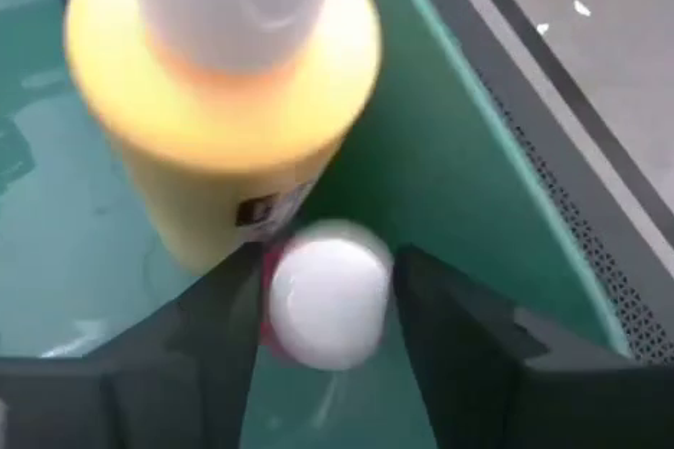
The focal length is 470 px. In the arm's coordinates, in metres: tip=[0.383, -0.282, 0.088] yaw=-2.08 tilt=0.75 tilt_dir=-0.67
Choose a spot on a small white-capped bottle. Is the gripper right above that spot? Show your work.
Small white-capped bottle: pixel (327, 295)
Going straight down, the gripper lands at: (337, 272)
Gap right in the picture ≈ -0.005 m
Gap up in the picture ≈ -0.007 m
Picture right, in the arm's axes = (cos(yaw), sin(yaw)) = (cos(-2.08), sin(-2.08)) = (-0.487, -0.873)
Picture up, in the arm's axes = (-sin(yaw), cos(yaw)) = (0.873, -0.487)
Move = gap right × picture right + gap up × picture up = -0.005 × (-0.487, -0.873) + (-0.007) × (0.873, -0.487) = (-0.004, 0.008) m
Target = tip + move = (0.383, -0.282) + (-0.004, 0.008) = (0.379, -0.274) m
Length of the move = √((-0.004)² + 0.008²) = 0.009 m
Lined up (within 0.02 m)? 0.009 < 0.02, so yes
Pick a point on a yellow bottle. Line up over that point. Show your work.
Yellow bottle: pixel (222, 102)
Going straight down, the gripper lands at: (337, 272)
Gap right in the picture ≈ -0.028 m
Gap up in the picture ≈ 0.013 m
Picture right, in the arm's axes = (cos(yaw), sin(yaw)) = (cos(-2.08), sin(-2.08)) = (-0.487, -0.873)
Picture up, in the arm's axes = (-sin(yaw), cos(yaw)) = (0.873, -0.487)
Move = gap right × picture right + gap up × picture up = -0.028 × (-0.487, -0.873) + 0.013 × (0.873, -0.487) = (0.025, 0.018) m
Target = tip + move = (0.383, -0.282) + (0.025, 0.018) = (0.408, -0.264) m
Length of the move = √(0.025² + 0.018²) = 0.031 m
Lined up to begin with (within 0.02 m)? 0.031 ≥ 0.02, so no
